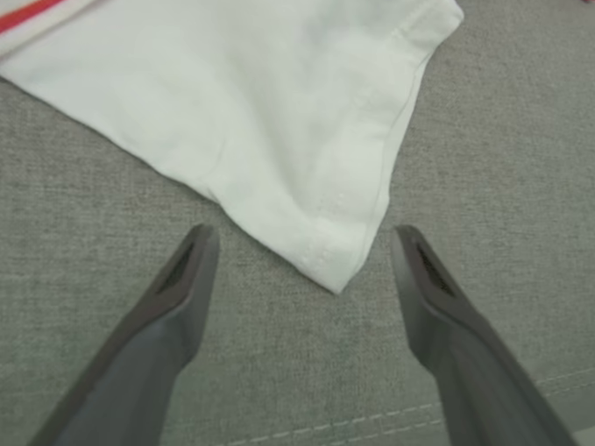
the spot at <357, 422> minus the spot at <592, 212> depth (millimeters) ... -68
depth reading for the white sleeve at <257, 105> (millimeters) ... 135
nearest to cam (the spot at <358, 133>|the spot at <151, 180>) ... spot at <151, 180>
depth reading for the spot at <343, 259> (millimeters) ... 133
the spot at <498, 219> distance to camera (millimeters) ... 167
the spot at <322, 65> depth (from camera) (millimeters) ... 149
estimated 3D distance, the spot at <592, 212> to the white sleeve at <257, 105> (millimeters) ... 163
